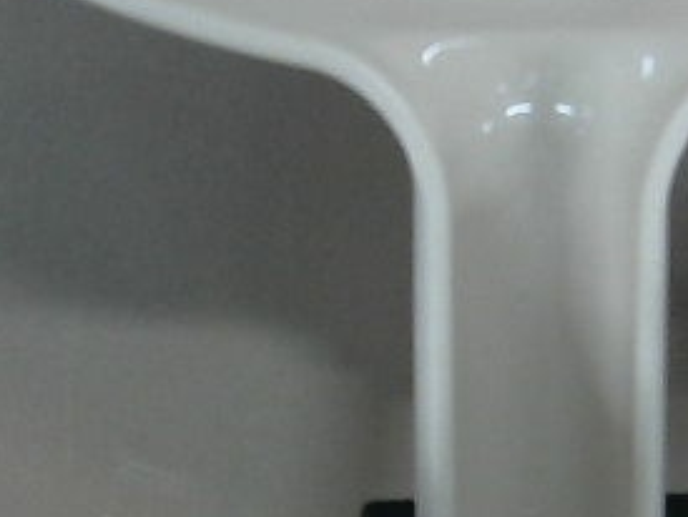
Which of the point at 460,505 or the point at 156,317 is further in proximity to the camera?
the point at 156,317

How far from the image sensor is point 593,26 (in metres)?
0.16

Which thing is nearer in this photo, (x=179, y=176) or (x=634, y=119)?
(x=634, y=119)

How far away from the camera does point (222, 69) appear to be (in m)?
0.21

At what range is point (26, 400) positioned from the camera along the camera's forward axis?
0.22 m

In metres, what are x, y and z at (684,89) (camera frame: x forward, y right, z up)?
(0.148, 0.044, 0.022)

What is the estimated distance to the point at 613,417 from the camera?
0.493ft

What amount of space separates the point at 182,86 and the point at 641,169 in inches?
3.62

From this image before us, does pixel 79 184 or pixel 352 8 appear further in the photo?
pixel 79 184

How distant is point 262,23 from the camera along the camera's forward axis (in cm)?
15.2

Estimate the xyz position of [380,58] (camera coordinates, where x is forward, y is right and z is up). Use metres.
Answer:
(0.151, 0.005, 0.026)

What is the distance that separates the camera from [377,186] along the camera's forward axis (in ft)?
0.69

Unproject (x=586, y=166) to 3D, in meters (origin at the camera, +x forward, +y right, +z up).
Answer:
(0.153, 0.032, 0.012)

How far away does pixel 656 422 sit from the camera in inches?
5.83

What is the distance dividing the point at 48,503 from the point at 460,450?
0.344 ft

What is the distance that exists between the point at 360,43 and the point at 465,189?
0.076 feet

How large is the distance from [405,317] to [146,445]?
55 millimetres

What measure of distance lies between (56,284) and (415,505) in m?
0.10

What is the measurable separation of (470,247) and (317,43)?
0.108 feet

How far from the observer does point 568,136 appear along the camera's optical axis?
15.4 centimetres

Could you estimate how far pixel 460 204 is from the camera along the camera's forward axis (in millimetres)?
153
